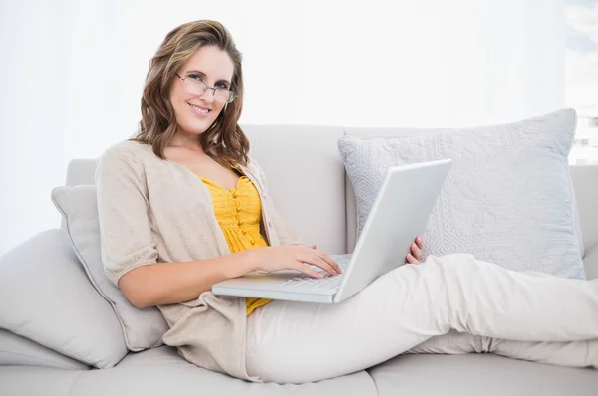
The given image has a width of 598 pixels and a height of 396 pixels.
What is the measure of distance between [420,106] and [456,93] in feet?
0.71

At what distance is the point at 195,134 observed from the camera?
1785 millimetres

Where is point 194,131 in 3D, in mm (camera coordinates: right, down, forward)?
(-286, -182, 1668)

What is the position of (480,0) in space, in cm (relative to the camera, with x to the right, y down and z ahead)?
(101, -109, 336)

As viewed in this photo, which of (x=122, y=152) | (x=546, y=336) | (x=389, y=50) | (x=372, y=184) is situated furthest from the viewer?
(x=389, y=50)

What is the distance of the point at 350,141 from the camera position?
72.4 inches

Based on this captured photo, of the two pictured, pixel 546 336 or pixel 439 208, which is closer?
pixel 546 336

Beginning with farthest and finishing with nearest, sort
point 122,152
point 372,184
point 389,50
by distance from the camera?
point 389,50, point 372,184, point 122,152

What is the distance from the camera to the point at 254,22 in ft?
11.1

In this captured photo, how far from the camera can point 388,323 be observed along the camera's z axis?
1.26 metres

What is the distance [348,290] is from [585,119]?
292 centimetres

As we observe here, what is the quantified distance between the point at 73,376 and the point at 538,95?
9.69 feet

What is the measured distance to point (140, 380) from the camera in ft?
3.96

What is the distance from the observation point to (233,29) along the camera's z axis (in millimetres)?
3365

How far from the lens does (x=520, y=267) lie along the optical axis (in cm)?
162

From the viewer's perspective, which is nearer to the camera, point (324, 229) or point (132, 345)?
point (132, 345)

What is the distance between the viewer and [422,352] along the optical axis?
4.60ft

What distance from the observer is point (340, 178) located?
1931 mm

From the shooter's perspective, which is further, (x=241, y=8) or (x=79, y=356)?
(x=241, y=8)

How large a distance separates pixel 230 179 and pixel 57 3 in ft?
7.60

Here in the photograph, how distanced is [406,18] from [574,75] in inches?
42.0

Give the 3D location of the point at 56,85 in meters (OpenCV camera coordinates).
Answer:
(-1.38, -0.64, 3.46)

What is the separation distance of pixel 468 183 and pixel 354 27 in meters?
1.89
